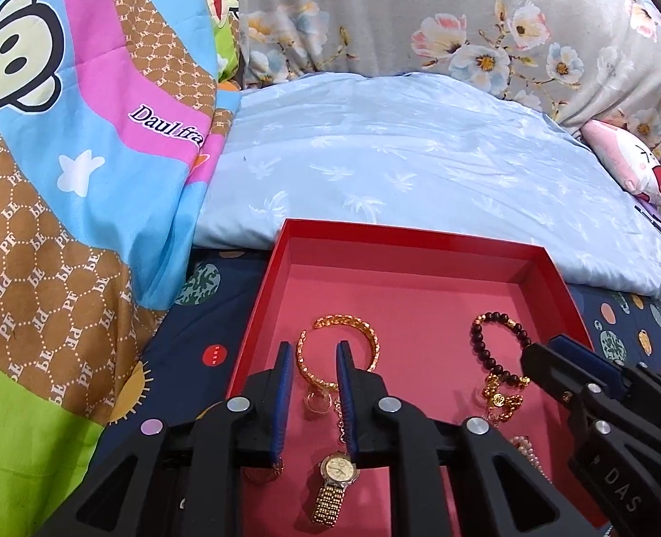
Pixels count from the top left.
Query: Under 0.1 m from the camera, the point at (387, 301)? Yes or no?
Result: no
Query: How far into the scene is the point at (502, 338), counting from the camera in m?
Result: 0.204 m, roughly.
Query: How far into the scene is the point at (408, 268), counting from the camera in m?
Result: Depth: 0.247 m.
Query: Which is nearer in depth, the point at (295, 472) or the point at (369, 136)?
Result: Going with the point at (295, 472).
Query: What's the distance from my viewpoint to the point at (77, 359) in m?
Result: Maybe 0.135 m.
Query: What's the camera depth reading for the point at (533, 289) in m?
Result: Estimated at 0.226 m.
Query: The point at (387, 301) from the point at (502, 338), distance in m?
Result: Best guess: 0.105 m.
